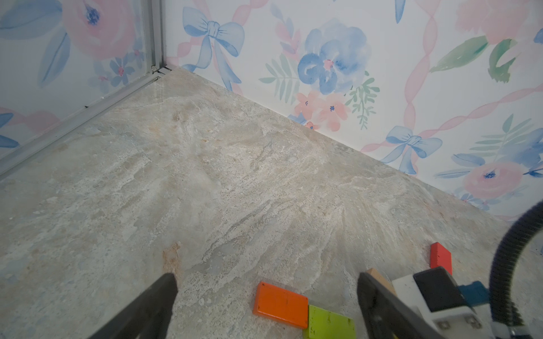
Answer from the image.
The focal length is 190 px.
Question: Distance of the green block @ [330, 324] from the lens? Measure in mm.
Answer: 215 millimetres.

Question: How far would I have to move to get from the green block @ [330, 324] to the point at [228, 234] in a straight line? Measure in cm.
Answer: Somewhere around 15.5 centimetres.

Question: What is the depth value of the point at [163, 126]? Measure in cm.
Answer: Looks like 33.0 centimetres.

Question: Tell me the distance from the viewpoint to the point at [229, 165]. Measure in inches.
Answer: The point at [229, 165] sits about 12.8 inches away.

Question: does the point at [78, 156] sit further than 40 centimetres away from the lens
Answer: No.

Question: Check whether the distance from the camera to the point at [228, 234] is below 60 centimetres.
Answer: Yes.

